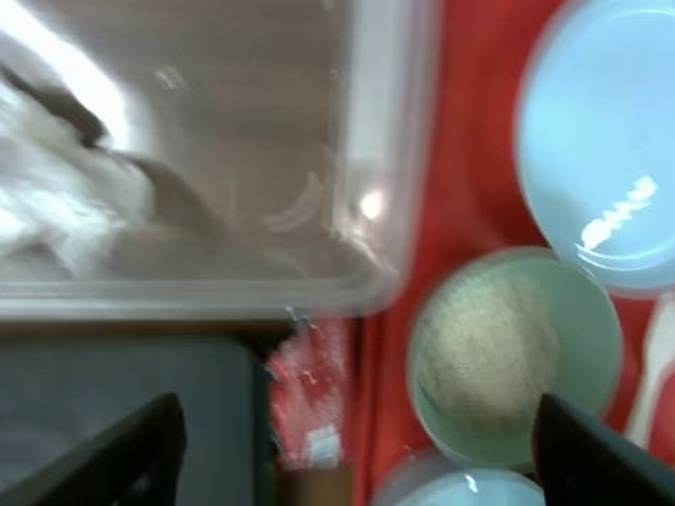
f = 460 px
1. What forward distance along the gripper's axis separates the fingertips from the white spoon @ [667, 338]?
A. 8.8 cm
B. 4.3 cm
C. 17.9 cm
C.
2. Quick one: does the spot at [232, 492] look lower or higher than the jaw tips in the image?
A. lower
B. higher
A.
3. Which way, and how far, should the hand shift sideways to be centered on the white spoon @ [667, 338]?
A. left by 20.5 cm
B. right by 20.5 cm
B.
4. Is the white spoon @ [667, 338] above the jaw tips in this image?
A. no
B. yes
B.
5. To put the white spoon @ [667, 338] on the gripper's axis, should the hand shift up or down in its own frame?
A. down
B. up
A.
